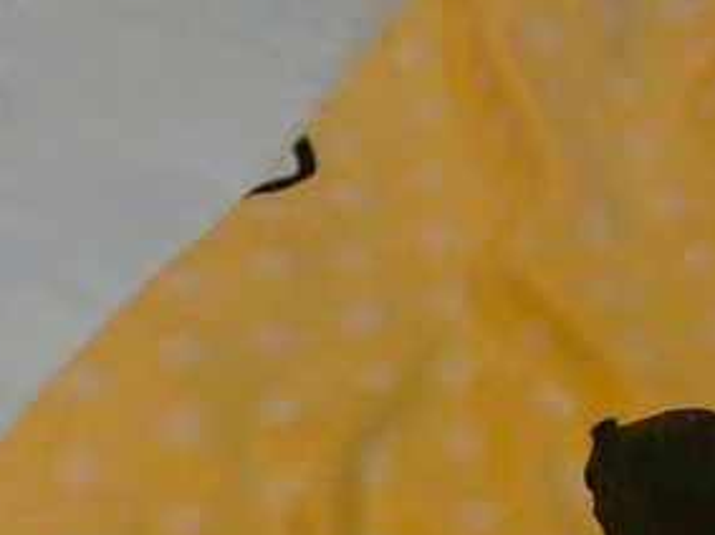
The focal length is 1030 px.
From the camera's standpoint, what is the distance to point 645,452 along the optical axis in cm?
10.3

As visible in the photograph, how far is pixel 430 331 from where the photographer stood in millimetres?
289

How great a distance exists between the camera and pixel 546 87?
35.7cm

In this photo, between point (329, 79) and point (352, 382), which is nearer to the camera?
point (352, 382)

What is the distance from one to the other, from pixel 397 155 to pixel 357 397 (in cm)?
10.4

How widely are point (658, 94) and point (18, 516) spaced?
23.4cm

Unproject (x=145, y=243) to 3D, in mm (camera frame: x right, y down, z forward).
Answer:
(-71, -8, 338)

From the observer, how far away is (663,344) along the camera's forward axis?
277mm

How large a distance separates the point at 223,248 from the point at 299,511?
97 mm

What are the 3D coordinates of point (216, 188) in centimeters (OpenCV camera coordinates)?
(-5.0, -2.8, 36.3)

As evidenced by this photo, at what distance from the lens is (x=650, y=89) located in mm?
348

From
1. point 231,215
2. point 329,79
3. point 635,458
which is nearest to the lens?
point 635,458

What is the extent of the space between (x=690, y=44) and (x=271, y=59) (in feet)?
0.534

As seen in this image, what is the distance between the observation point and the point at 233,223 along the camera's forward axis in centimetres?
32.3

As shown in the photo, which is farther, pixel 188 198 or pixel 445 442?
pixel 188 198

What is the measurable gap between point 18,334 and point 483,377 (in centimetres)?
13.8

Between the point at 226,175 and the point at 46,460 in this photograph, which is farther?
the point at 226,175

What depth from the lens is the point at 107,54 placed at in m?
0.435

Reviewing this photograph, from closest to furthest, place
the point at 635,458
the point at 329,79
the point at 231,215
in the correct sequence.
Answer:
the point at 635,458 → the point at 231,215 → the point at 329,79

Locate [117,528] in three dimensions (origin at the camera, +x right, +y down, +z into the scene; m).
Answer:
(-0.058, 0.063, 0.241)

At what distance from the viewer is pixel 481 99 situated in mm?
360

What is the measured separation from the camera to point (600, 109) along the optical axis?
0.346m

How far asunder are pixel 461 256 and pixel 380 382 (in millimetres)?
55
